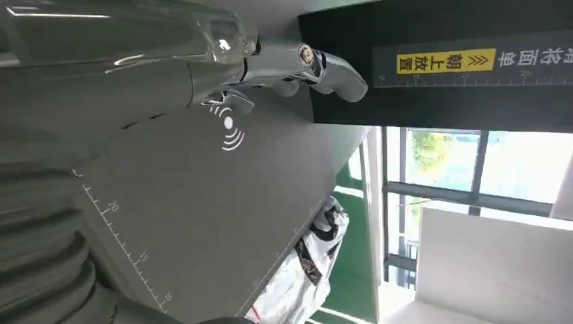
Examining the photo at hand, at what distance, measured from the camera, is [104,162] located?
0.182m

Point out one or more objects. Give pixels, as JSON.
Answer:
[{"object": "plate", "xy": [203, 203]}, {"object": "parcel", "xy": [304, 271]}]

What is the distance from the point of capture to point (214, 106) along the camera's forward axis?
26.5cm
